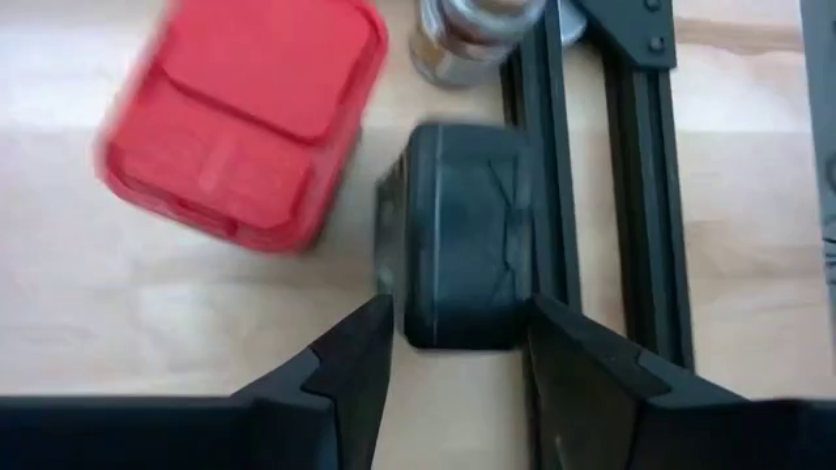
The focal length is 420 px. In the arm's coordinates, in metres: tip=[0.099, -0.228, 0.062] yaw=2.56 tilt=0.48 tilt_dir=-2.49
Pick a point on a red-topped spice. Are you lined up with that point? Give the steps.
Red-topped spice: at (242, 124)
Where the gripper would land: (459, 307)
Error right in the picture ≈ -0.052 m
Error up in the picture ≈ 0.041 m
Picture right, in the arm's axes = (cos(yaw), sin(yaw)) = (cos(2.56), sin(2.56)) = (-0.836, 0.549)
Picture up, in the arm's axes = (-sin(yaw), cos(yaw)) = (-0.549, -0.836)
Move = error right × picture right + error up × picture up = -0.052 × (-0.836, 0.549) + 0.041 × (-0.549, -0.836) = (0.021, -0.063) m
Goal = tip + move = (0.099, -0.228) + (0.021, -0.063) = (0.120, -0.291) m
Distance to move = √(0.021² + (-0.063)²) = 0.066 m
Lined up (within 0.02 m)? 0.066 ≥ 0.02, so no
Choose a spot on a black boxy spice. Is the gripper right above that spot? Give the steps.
Black boxy spice: at (464, 235)
Where the gripper would land: (459, 307)
Error right in the picture ≈ -0.002 m
Error up in the picture ≈ 0.018 m
Picture right, in the arm's axes = (cos(yaw), sin(yaw)) = (cos(2.56), sin(2.56)) = (-0.836, 0.549)
Picture up, in the arm's axes = (-sin(yaw), cos(yaw)) = (-0.549, -0.836)
Move = error right × picture right + error up × picture up = -0.002 × (-0.836, 0.549) + 0.018 × (-0.549, -0.836) = (-0.008, -0.016) m
Goal = tip + move = (0.099, -0.228) + (-0.008, -0.016) = (0.091, -0.244) m
Distance to move = √((-0.008)² + (-0.016)²) = 0.018 m
Lined up (within 0.02 m)? 0.018 < 0.02, so yes
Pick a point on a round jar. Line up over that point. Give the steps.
Round jar: at (477, 41)
Where the gripper would land: (459, 307)
Error right in the picture ≈ 0.015 m
Error up in the picture ≈ 0.091 m
Picture right, in the arm's axes = (cos(yaw), sin(yaw)) = (cos(2.56), sin(2.56)) = (-0.836, 0.549)
Picture up, in the arm's axes = (-sin(yaw), cos(yaw)) = (-0.549, -0.836)
Move = error right × picture right + error up × picture up = 0.015 × (-0.836, 0.549) + 0.091 × (-0.549, -0.836) = (-0.062, -0.068) m
Goal = tip + move = (0.099, -0.228) + (-0.062, -0.068) = (0.037, -0.296) m
Distance to move = √((-0.062)² + (-0.068)²) = 0.092 m
Lined up to begin with (within 0.02 m)? 0.092 ≥ 0.02, so no
